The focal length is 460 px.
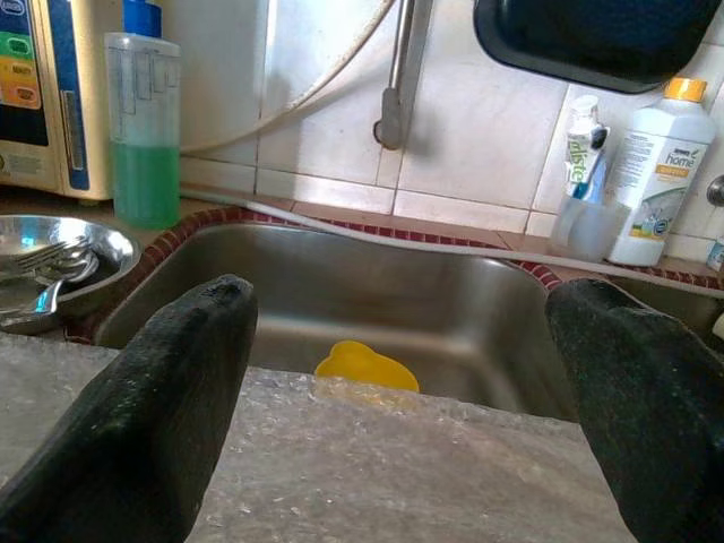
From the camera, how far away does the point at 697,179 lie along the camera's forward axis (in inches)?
24.14

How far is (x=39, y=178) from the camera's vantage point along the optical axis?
16.76 inches

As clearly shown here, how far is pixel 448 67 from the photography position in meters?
0.559

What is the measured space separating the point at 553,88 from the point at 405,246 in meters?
0.281

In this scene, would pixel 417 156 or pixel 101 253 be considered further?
pixel 417 156

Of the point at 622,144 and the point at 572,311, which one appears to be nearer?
the point at 572,311

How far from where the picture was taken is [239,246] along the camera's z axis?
53.6 centimetres

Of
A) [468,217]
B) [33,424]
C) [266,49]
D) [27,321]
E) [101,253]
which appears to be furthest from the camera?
[468,217]

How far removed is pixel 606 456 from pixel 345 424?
0.479ft

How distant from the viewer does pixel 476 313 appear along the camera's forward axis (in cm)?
56.9

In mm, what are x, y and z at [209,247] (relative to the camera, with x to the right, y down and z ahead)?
(-170, -23, 509)

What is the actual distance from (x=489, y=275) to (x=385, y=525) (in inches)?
16.60

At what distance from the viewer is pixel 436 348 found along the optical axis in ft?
1.921

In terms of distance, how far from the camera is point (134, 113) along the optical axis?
0.396 metres

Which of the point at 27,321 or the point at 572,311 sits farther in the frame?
the point at 27,321

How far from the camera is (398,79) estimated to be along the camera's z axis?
1.768 feet

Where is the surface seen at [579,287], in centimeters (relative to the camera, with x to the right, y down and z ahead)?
(4.6, 0.4, 9.5)

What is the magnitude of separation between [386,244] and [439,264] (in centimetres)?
7.1

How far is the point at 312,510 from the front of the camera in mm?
167

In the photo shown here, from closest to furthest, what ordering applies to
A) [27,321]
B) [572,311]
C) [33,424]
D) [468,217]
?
[572,311] < [33,424] < [27,321] < [468,217]

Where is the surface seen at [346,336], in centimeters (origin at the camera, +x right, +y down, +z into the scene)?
(-1.8, 8.8, 57.9)

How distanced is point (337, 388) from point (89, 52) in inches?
14.37
